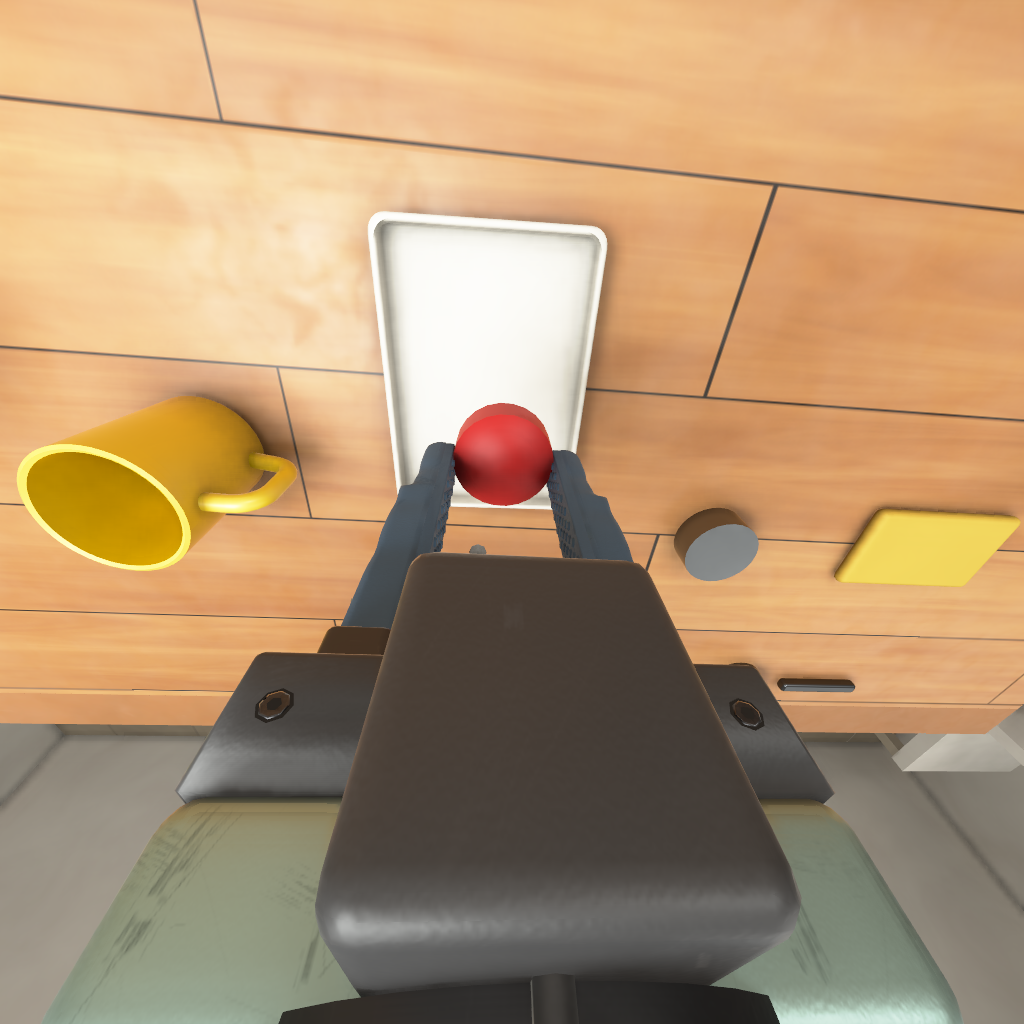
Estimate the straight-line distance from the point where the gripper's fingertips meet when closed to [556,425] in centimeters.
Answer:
13.3

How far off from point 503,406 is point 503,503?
0.039 m

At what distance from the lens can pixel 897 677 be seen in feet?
1.556

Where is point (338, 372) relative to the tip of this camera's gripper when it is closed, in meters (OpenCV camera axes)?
(-0.113, -0.074, 0.100)

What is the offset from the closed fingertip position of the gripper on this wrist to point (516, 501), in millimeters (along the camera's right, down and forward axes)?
(6, 16, -2)

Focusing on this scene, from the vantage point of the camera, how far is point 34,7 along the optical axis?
0.179 metres

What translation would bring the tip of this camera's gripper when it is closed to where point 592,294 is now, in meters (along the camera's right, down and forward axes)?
(0.051, -0.108, 0.066)

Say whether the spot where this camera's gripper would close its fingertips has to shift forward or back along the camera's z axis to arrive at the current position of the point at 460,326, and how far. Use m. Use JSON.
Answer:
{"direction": "forward", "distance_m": 0.084}

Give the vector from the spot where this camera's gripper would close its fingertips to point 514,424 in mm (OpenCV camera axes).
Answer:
(5, -13, -20)

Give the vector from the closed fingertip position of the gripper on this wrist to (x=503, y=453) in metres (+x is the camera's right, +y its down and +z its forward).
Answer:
(0.001, -0.002, -0.018)

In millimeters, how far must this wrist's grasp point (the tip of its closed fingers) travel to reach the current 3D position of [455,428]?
132

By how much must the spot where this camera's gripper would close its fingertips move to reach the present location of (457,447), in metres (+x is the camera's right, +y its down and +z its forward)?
(-0.017, -0.005, -0.014)

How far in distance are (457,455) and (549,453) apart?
3.6 centimetres

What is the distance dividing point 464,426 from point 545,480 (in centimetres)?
3.9

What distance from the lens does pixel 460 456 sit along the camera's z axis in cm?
15.4

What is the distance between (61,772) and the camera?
6.185ft

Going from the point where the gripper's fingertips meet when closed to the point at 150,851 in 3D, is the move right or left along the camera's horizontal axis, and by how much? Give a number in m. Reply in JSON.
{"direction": "left", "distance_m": 0.033}

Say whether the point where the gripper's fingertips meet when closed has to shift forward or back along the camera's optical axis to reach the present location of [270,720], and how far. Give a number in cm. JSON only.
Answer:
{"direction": "back", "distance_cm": 11.5}

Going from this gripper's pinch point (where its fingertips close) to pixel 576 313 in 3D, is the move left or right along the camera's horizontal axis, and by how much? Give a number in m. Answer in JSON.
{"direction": "right", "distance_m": 0.045}

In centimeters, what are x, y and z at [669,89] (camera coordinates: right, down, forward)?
(7.9, -21.3, 20.0)
